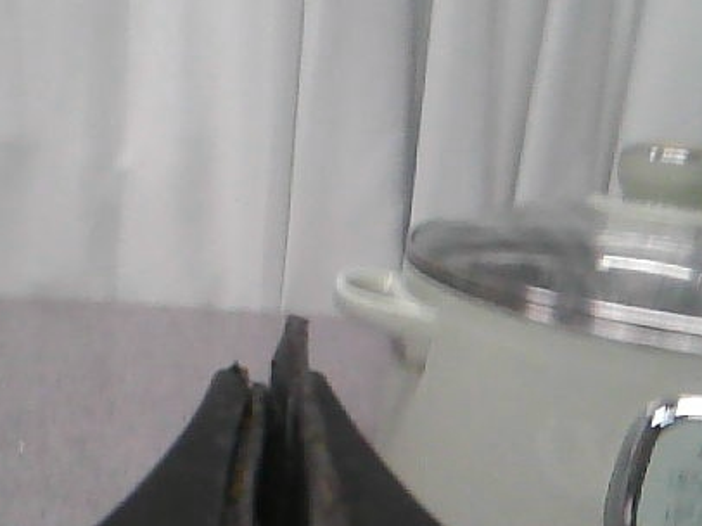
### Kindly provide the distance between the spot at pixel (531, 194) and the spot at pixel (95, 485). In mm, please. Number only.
521

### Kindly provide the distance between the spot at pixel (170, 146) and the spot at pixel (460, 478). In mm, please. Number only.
496

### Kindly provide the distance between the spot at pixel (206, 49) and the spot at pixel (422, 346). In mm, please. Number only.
464

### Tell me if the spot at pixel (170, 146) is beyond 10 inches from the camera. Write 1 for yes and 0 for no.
1

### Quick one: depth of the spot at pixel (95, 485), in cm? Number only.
44.1

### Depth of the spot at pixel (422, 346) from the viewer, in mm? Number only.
381

